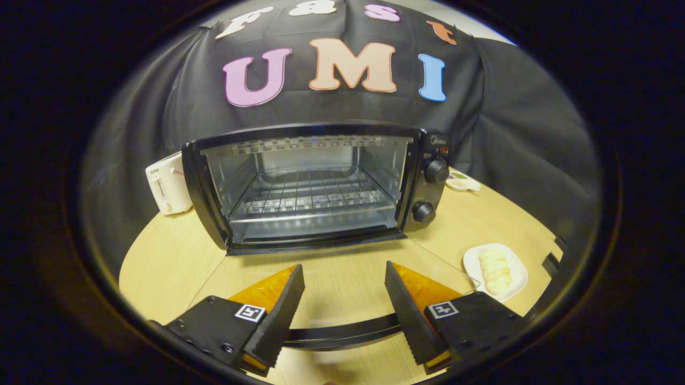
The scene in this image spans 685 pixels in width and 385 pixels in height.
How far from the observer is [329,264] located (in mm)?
238

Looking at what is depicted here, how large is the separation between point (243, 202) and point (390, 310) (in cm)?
27.8

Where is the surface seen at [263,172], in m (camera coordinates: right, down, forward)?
(-0.186, -0.068, 0.357)

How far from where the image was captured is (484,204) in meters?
0.39

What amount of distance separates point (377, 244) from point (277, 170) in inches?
10.99

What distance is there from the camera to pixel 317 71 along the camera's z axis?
476 mm

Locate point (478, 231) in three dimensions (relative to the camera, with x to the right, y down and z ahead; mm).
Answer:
(282, 78, 290)

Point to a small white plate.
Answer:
[516, 289]

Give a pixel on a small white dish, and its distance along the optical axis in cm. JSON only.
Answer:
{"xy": [463, 183], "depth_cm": 48.8}

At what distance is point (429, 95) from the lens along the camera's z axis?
596mm

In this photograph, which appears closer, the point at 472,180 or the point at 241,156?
the point at 241,156

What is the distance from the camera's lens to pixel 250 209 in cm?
26.7

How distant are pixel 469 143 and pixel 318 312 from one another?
1142 millimetres

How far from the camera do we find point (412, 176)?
0.709ft

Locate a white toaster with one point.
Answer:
[167,184]

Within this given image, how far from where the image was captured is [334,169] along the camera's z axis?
1.373ft

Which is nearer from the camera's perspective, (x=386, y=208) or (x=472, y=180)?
(x=386, y=208)

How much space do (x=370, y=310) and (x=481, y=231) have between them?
0.29 meters

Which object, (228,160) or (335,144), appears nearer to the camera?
(335,144)

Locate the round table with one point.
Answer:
(160, 262)

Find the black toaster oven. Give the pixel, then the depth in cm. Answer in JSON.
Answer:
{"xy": [428, 160], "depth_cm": 20.1}

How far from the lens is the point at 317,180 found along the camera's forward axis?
1.239ft
